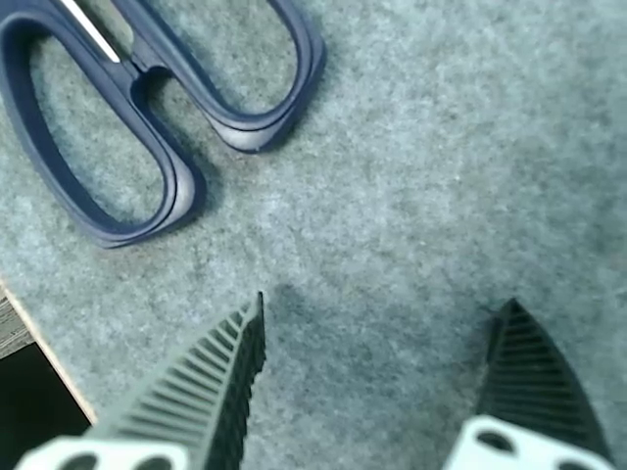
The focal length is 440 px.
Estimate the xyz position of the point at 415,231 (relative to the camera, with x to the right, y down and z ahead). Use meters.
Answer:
(0.026, -0.001, 0.113)

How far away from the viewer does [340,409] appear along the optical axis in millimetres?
122

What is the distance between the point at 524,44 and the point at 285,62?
0.057 metres

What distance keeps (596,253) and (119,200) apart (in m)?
0.123

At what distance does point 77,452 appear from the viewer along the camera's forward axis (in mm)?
69

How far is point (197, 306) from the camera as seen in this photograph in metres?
0.123

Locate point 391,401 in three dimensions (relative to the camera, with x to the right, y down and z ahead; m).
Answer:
(0.022, 0.045, 0.121)

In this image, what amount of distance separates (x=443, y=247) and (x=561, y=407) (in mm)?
44

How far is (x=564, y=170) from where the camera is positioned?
106 mm

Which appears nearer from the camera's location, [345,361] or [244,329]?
[244,329]

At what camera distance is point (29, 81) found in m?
0.118

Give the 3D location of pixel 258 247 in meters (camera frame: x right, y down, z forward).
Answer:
(-0.014, 0.003, 0.118)

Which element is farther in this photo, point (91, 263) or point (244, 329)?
point (91, 263)

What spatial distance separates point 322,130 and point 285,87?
1.4cm

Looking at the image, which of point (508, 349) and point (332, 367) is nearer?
point (508, 349)

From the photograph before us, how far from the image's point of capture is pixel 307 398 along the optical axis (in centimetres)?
12.3

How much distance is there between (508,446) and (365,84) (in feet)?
0.269

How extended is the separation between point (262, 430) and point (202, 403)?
50mm

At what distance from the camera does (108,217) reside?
0.392ft

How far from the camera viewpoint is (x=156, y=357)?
0.417ft

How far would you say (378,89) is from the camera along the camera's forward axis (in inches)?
4.27
